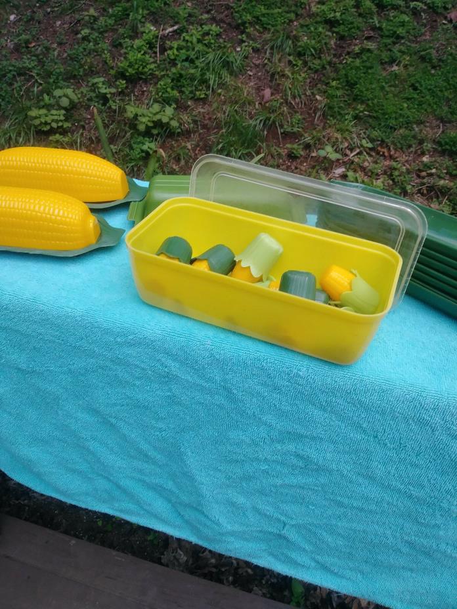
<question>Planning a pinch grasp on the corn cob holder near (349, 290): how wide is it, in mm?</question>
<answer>Approx. 31 millimetres.</answer>
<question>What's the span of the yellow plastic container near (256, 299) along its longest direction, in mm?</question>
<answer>Approx. 235 millimetres.</answer>
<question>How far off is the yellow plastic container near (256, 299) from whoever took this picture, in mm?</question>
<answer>Approx. 454 millimetres.</answer>
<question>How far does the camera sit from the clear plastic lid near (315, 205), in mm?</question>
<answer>Approx. 568 millimetres.</answer>
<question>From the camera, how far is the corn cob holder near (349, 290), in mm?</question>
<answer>Approx. 482 millimetres.</answer>
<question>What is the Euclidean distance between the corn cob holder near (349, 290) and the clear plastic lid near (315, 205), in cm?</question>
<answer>Approx. 12.4 centimetres.</answer>
